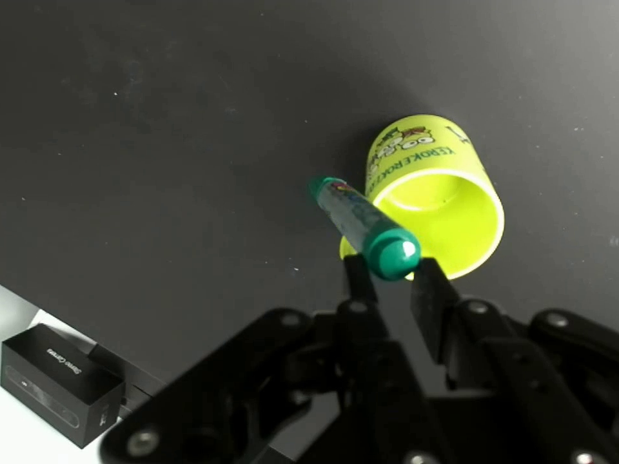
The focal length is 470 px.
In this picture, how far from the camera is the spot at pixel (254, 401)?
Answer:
0.104 metres
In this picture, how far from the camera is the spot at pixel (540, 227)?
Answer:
0.402 metres
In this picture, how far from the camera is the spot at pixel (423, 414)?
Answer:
0.080 metres
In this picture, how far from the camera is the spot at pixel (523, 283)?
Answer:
0.437 metres
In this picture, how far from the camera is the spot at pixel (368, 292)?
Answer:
0.140 metres
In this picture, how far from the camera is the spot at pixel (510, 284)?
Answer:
0.438 metres
